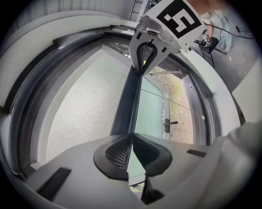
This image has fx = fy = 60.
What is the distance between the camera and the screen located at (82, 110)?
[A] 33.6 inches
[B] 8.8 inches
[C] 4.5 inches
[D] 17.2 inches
B
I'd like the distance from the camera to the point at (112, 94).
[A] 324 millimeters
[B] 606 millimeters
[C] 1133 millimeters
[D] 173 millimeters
A
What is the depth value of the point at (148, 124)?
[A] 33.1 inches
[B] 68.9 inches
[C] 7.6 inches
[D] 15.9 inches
D
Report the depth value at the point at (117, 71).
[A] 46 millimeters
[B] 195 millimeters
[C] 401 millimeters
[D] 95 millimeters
C
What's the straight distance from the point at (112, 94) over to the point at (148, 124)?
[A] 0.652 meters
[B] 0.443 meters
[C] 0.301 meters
C
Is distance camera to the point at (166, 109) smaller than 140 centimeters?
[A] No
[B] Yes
B
